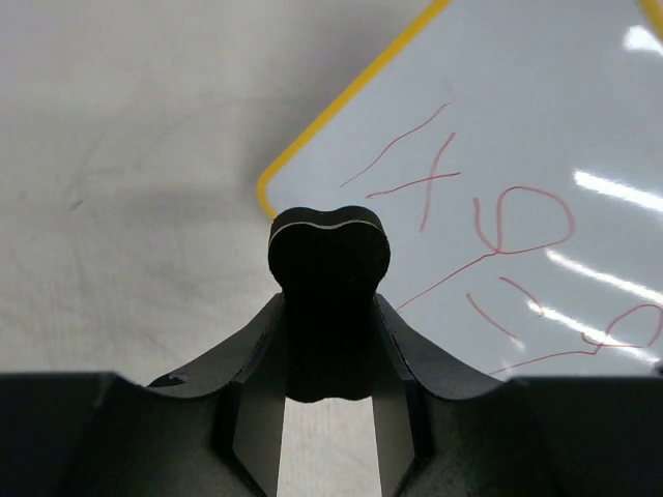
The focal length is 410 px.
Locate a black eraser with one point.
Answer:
(327, 280)

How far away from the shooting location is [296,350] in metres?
0.14

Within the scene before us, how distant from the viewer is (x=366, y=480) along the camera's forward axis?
12.41 inches

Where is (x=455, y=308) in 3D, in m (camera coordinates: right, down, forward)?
(0.081, 0.035, 0.270)

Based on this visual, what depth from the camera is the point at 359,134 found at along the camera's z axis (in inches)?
8.94

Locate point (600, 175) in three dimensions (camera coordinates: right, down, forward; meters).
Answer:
(0.141, -0.042, 0.212)

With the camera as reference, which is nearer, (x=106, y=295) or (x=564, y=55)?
(x=564, y=55)

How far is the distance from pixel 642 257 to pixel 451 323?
11.6 centimetres

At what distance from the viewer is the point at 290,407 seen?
295mm

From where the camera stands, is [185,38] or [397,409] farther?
[185,38]

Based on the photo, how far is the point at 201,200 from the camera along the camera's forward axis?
269 millimetres

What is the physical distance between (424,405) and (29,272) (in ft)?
0.90

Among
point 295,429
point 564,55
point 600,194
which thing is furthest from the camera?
point 295,429

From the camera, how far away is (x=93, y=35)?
0.806 feet

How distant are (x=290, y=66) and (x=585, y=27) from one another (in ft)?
0.58

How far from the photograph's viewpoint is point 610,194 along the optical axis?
0.707 ft

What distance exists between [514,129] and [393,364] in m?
0.17

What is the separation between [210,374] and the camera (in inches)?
3.00
